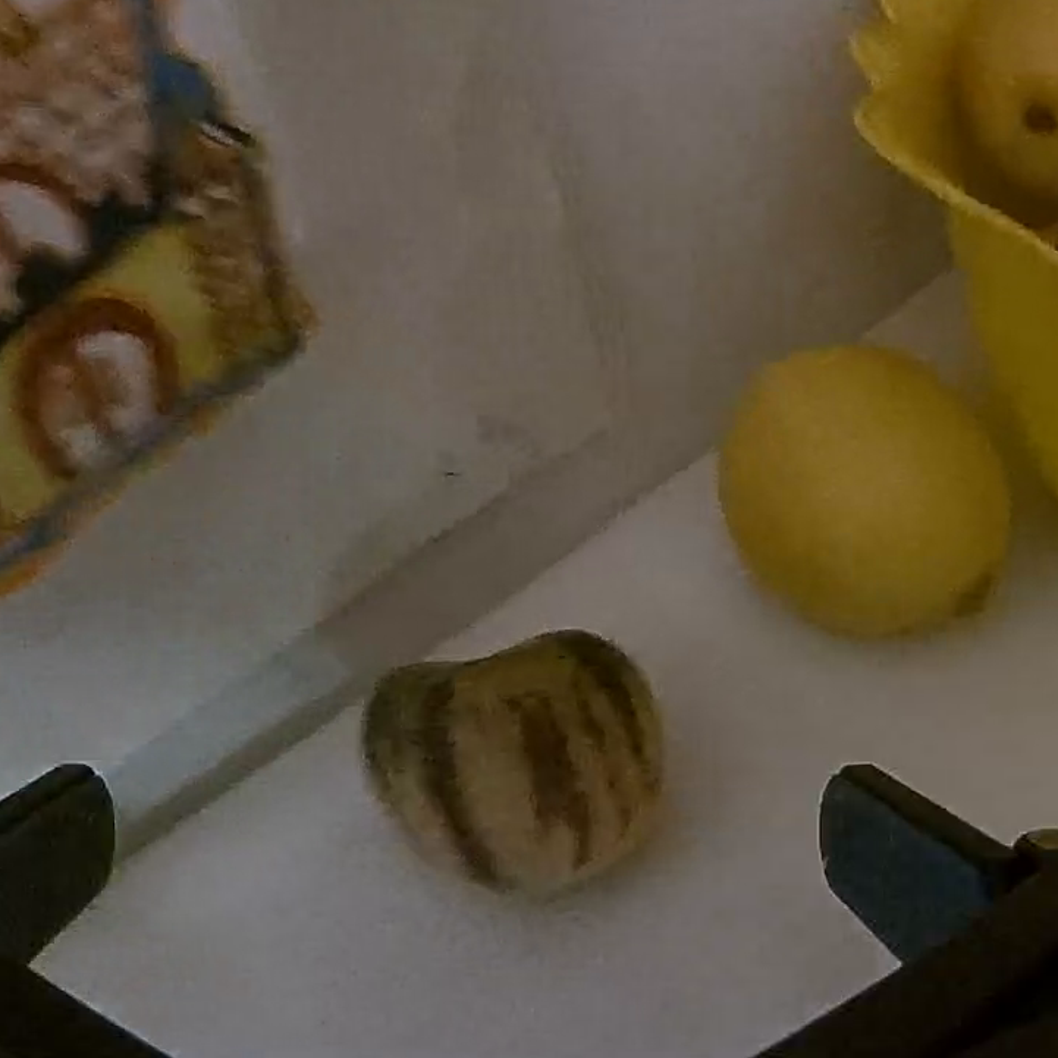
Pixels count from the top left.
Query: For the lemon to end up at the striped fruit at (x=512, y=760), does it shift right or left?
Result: left
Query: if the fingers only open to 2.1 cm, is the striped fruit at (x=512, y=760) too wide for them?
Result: yes
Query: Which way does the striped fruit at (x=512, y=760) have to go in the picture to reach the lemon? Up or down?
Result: up
